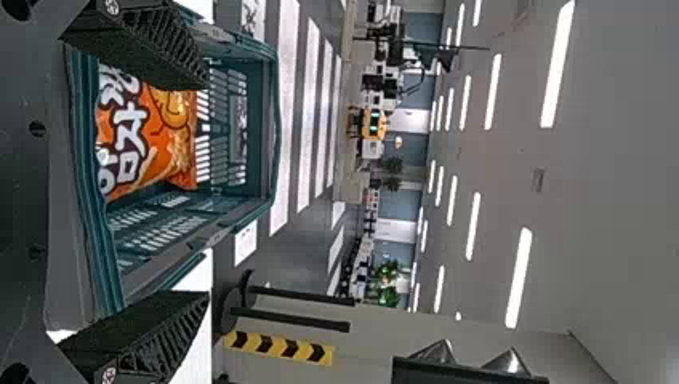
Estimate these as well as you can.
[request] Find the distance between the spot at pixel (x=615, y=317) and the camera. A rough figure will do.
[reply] Around 2.4 m
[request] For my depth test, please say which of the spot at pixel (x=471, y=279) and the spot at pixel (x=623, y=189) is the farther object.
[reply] The spot at pixel (x=471, y=279)
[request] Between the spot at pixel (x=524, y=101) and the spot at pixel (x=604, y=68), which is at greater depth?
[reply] The spot at pixel (x=524, y=101)
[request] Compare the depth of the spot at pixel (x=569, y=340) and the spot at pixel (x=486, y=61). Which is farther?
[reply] The spot at pixel (x=486, y=61)
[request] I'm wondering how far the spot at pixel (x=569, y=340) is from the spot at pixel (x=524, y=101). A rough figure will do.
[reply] Around 3.0 m
